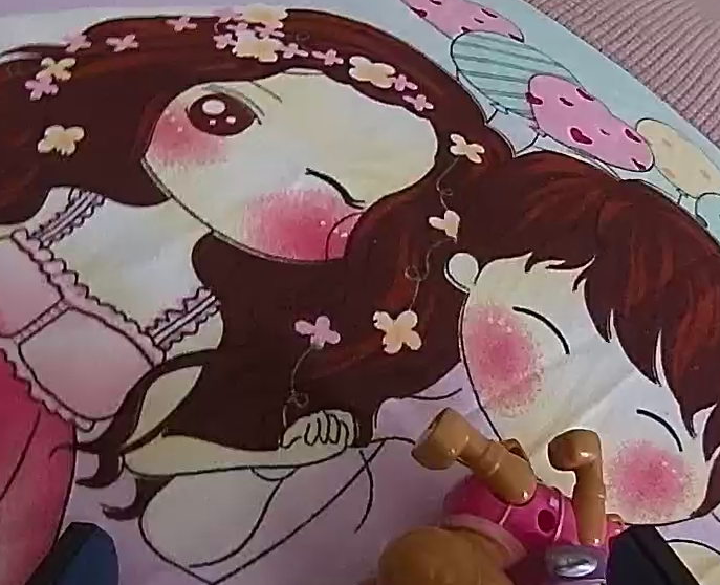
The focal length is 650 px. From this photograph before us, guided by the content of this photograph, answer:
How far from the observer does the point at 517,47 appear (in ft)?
0.92

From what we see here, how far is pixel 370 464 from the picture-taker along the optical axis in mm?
144

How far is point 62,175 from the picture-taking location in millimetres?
163

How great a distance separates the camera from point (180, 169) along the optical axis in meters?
0.17

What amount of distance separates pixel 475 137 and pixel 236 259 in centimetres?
10.0

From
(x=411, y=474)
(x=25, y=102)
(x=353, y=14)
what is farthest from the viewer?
(x=353, y=14)

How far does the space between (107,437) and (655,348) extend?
0.16m

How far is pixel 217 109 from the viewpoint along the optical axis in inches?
7.46

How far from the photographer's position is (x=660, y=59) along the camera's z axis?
377mm

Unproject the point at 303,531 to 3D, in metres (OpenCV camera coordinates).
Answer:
(-0.012, 0.050, 0.129)

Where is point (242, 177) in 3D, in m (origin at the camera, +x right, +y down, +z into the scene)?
(-0.033, -0.033, 0.178)

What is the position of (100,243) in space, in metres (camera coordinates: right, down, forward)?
(-0.066, -0.013, 0.154)

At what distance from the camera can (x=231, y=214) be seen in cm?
17.0

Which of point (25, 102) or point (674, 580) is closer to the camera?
point (674, 580)

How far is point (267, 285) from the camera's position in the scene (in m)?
0.16

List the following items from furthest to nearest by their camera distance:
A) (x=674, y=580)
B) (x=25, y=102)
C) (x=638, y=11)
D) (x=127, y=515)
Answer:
(x=638, y=11), (x=25, y=102), (x=127, y=515), (x=674, y=580)

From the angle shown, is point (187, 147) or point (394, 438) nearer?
point (394, 438)

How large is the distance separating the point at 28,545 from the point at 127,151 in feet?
0.36

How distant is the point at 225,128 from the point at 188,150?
0.57 inches

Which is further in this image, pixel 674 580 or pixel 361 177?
pixel 361 177

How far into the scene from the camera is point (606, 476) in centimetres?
15.8

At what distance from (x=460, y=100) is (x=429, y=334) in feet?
0.34

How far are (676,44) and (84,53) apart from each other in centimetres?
39.6
